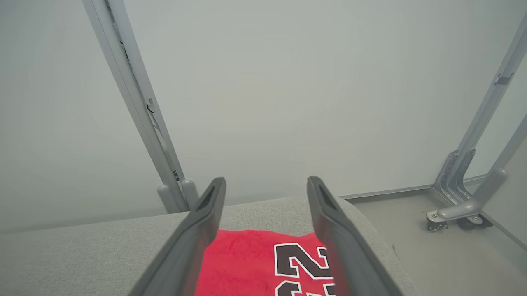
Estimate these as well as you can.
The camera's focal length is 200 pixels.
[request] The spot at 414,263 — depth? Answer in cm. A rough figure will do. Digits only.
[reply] 62
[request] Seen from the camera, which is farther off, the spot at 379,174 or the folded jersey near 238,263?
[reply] spot at 379,174
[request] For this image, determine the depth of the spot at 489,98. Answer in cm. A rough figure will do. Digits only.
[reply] 63
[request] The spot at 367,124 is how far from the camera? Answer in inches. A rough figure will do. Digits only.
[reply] 25
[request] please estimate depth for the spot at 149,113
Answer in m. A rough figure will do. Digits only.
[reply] 0.54
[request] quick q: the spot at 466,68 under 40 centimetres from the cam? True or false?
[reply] False
